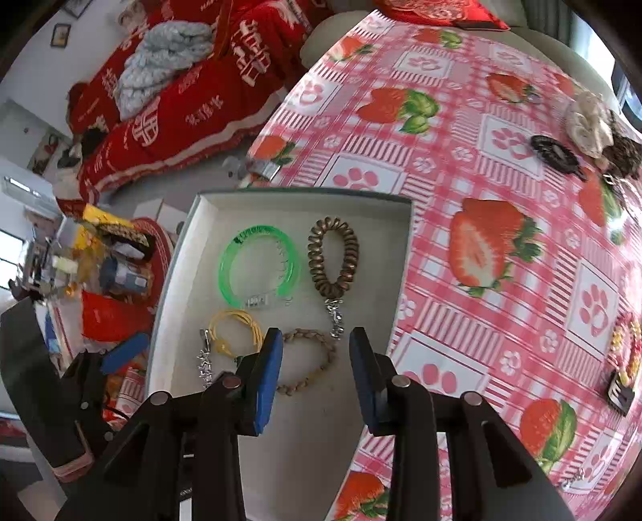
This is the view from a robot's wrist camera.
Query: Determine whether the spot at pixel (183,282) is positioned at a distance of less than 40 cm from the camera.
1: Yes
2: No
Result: 1
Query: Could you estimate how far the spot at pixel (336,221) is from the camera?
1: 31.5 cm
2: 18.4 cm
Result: 2
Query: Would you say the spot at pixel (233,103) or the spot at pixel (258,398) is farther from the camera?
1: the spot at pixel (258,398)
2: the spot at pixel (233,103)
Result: 2
